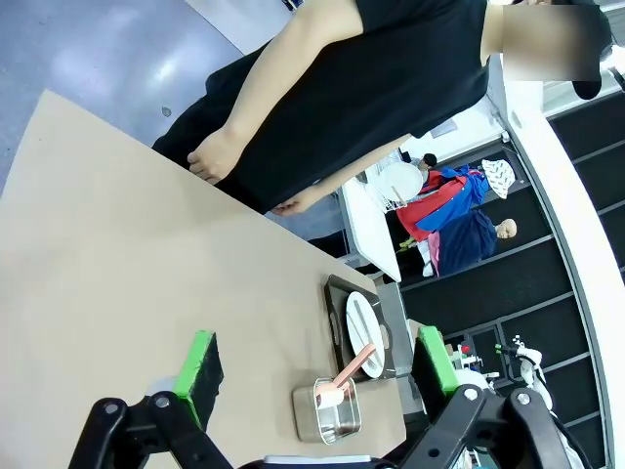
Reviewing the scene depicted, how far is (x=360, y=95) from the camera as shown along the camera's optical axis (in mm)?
595

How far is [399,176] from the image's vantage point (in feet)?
6.085

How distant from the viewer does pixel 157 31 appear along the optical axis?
2.035m

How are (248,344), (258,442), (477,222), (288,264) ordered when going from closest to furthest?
1. (258,442)
2. (248,344)
3. (288,264)
4. (477,222)

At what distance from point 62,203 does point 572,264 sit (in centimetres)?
488.2

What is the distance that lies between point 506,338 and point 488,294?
2.117 ft

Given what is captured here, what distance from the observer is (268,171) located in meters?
0.734

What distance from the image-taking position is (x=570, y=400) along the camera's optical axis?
3444mm

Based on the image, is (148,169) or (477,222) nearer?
(148,169)

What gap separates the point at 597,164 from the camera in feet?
11.667

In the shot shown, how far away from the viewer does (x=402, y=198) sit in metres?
1.856

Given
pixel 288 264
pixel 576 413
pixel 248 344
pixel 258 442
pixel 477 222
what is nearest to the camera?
pixel 258 442

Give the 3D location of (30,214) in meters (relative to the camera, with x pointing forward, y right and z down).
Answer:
(0.302, -0.308, -0.028)

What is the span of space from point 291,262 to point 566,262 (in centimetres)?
444.9

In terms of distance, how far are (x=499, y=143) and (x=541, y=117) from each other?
745mm

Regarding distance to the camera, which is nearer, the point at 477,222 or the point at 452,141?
the point at 477,222

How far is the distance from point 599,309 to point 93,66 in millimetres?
5397

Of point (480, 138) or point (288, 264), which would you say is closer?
point (288, 264)

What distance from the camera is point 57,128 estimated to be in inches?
14.06

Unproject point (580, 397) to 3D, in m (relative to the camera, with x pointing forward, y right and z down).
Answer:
(3.363, 3.543, 2.064)

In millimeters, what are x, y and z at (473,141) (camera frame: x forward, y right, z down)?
(4290, 2165, -1326)

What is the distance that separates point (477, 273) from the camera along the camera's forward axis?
4370mm

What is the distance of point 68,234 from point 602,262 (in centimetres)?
496.9
